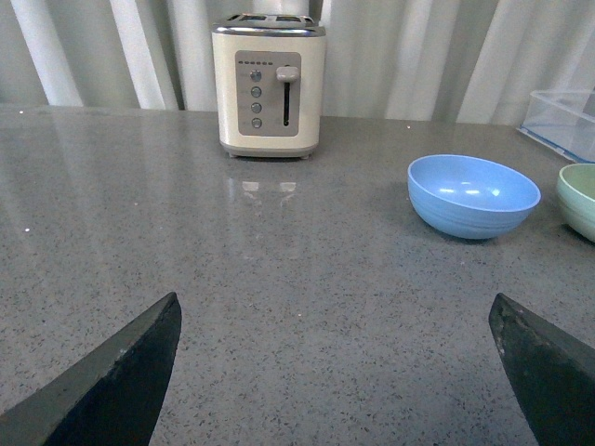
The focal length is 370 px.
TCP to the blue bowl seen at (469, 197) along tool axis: 13.6 in
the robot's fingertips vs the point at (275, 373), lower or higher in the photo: higher
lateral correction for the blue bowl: 8.2 in right
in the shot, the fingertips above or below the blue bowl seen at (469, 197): below
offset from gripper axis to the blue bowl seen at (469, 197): 8.2 in right, 5.1 in down
